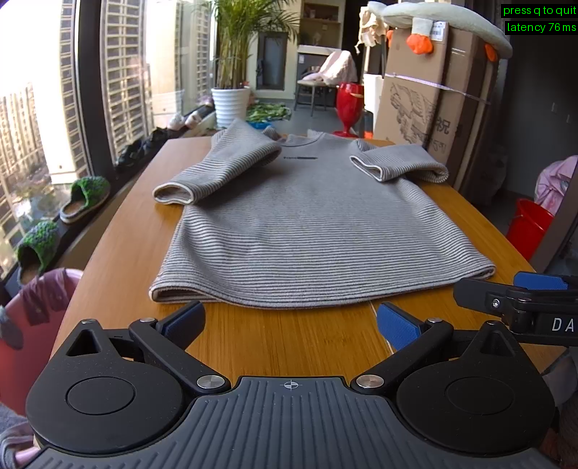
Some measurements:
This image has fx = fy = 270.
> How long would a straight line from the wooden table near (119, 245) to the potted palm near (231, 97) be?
around 1965 mm
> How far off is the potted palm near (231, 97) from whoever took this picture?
around 1857 mm
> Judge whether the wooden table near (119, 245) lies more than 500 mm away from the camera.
no
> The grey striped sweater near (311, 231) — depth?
around 278 mm
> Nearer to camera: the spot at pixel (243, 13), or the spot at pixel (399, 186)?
the spot at pixel (399, 186)
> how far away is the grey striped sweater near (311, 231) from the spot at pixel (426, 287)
around 129 mm
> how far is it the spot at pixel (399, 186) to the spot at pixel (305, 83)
around 3154 mm
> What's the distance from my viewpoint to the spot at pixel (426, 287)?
around 218 mm
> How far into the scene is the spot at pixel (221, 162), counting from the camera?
around 328 mm
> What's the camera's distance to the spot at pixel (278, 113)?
around 2866 mm
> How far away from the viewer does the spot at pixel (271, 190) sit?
around 340 mm
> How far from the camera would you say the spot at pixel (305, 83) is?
around 2945 mm
